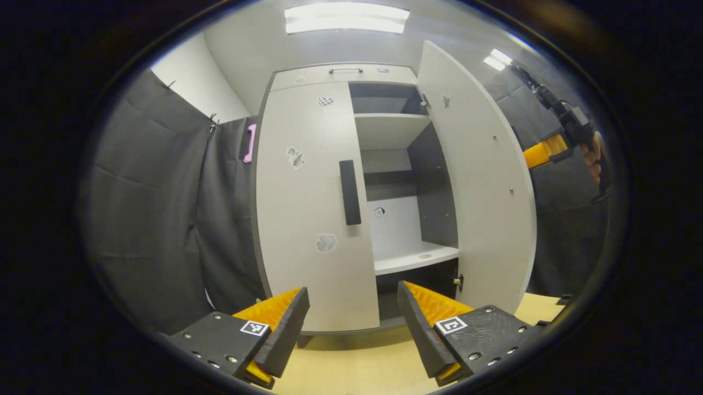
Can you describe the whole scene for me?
A pale cabinet with dark sides stands on a light wooden surface, with one door closed and the other swung open to show its shelves. Dark fabric hangs to the left, and a bright light shines from the ceiling. The two jaws of a gripper with orange inner parts reach in from the bottom.
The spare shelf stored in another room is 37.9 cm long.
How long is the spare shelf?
The spare shelf is 37.9 cm long.
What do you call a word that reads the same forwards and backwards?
A word that reads the same both ways is called a palindrome.
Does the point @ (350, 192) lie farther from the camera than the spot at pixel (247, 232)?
no
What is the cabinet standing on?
A light wooden surface
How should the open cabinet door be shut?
Push it gently on its hinges
